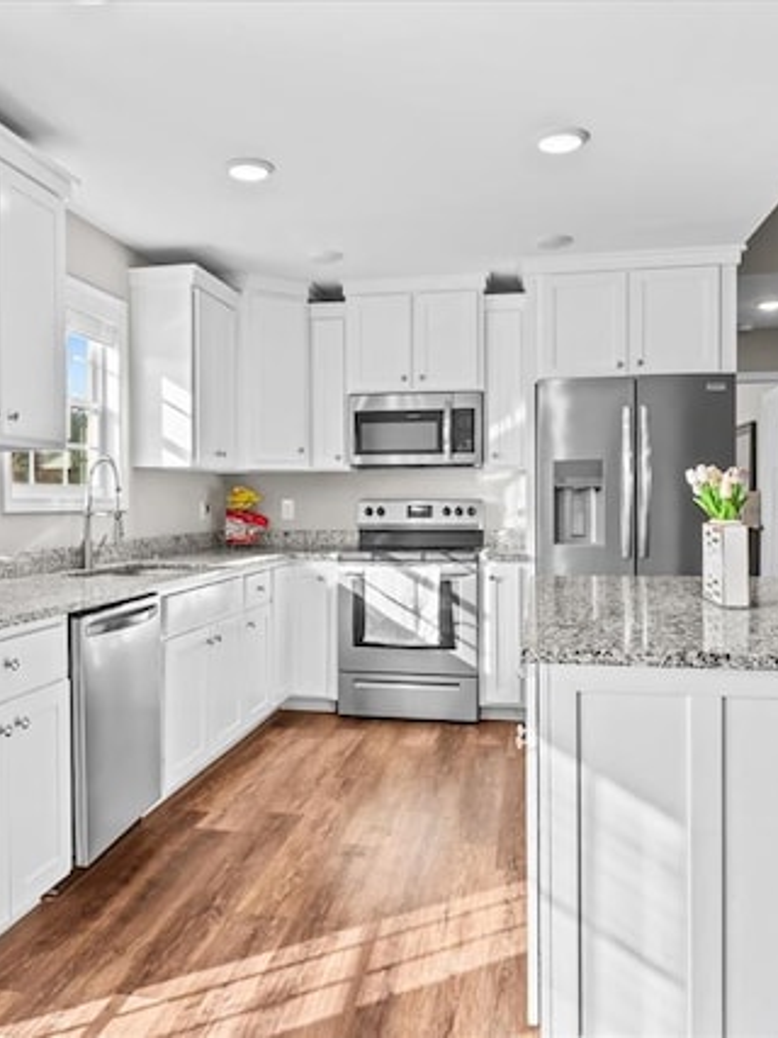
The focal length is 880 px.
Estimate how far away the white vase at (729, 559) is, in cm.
225.8
